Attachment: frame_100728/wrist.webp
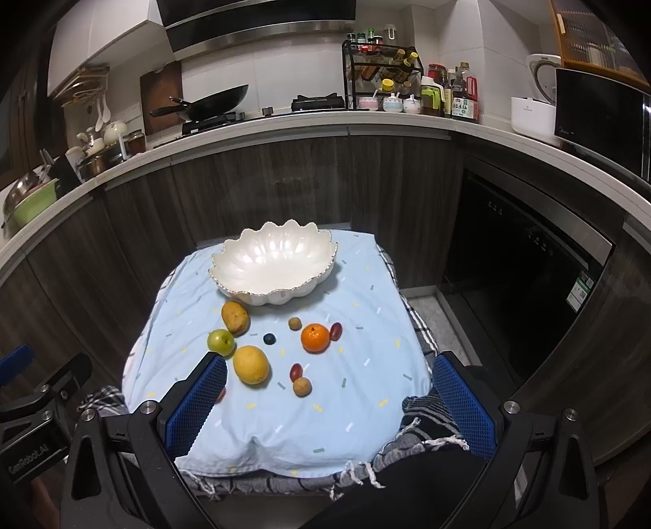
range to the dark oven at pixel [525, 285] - 51 cm
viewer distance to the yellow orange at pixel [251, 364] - 33 cm
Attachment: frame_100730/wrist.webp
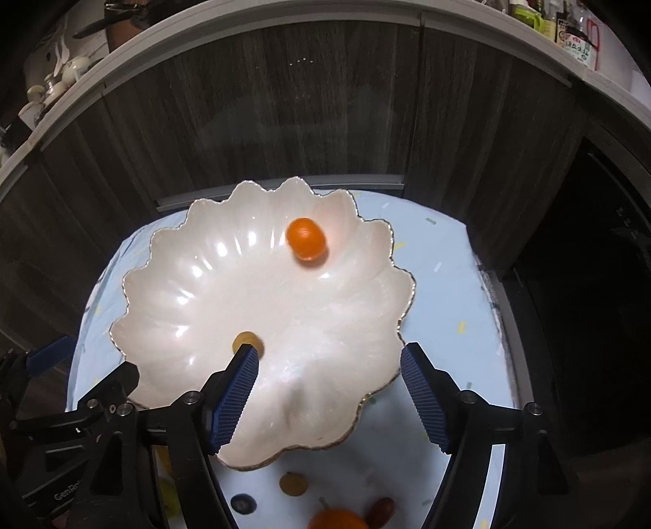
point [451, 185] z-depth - 47 cm
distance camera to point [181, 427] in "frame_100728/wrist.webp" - 6 cm
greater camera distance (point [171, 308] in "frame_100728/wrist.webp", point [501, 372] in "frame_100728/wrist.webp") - point [501, 372] in "frame_100728/wrist.webp"
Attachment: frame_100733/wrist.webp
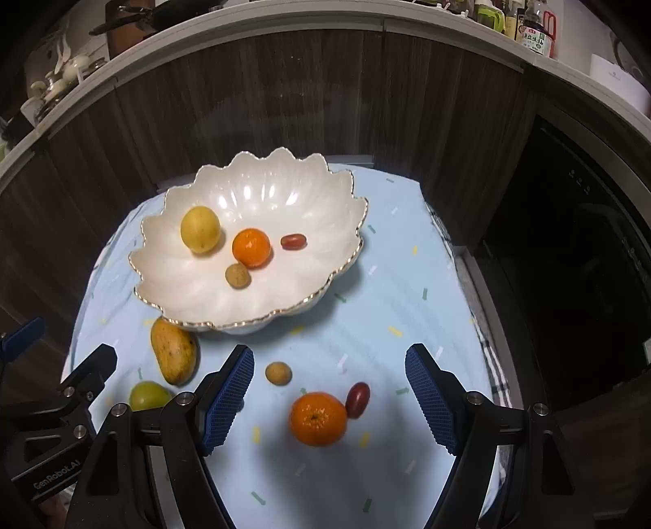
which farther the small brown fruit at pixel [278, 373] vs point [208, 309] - point [208, 309]
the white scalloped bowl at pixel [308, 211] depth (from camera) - 33 cm
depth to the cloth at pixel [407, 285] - 27 cm
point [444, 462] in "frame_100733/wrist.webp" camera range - 16 cm
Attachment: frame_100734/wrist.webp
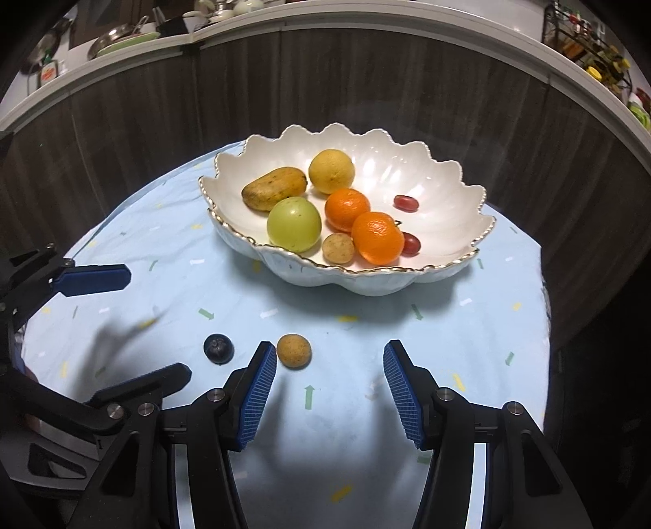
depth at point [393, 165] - 30 cm
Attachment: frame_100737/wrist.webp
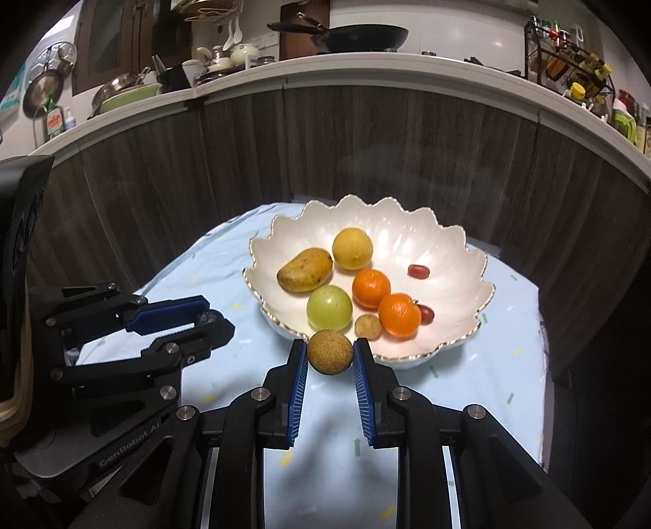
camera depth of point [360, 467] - 16 cm
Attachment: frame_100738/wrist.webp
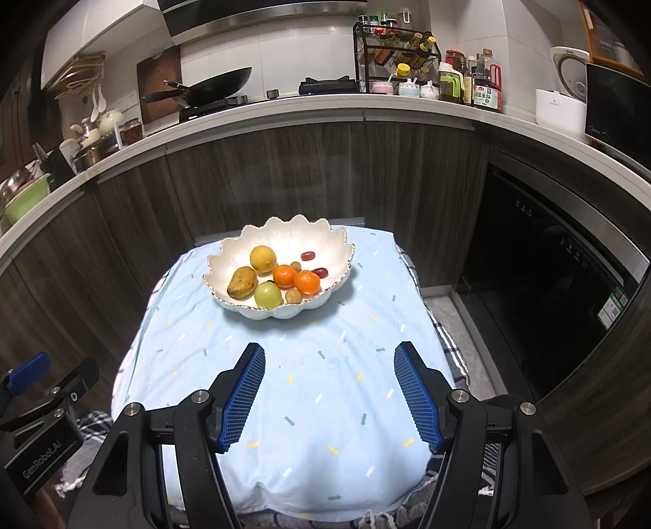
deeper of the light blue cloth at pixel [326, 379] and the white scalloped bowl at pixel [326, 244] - the white scalloped bowl
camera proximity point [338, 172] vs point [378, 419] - point [378, 419]
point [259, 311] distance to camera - 35 cm
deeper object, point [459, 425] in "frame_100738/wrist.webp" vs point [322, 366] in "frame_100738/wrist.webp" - point [322, 366] in "frame_100738/wrist.webp"
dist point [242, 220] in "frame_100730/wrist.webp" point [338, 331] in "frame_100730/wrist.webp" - 17 cm
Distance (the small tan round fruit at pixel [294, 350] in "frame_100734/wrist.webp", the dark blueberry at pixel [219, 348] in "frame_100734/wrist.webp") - 5 cm
